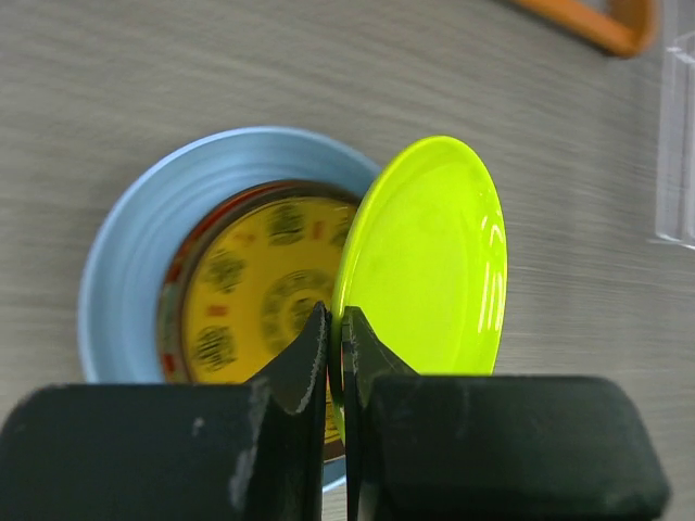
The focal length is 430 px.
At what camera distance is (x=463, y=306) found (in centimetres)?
21.8

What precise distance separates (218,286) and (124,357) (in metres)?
0.05

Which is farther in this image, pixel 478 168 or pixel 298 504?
pixel 478 168

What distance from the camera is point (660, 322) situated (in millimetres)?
419

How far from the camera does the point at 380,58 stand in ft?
0.97

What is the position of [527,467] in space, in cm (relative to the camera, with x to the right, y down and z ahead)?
(1.3, 1.5, 3.1)

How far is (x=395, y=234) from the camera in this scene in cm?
17.7

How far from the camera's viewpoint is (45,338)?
20.2 cm

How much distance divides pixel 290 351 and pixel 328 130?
0.671ft

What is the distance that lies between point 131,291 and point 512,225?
0.28 metres

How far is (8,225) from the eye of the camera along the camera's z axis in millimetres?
199

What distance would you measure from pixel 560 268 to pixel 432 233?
221 mm

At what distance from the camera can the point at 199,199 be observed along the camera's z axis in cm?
22.6

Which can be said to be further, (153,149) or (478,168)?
(153,149)

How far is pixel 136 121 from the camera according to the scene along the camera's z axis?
0.743ft

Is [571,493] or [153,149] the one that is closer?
[571,493]

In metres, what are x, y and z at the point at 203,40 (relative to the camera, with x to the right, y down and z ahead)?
(-0.084, -0.129, 0.245)

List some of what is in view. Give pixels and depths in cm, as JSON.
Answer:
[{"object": "larger light blue plate", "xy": [131, 240], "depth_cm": 20.4}, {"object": "yellow-brown patterned plate", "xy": [255, 294], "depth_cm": 23.0}, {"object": "dark red plate", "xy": [166, 327], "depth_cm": 20.2}]
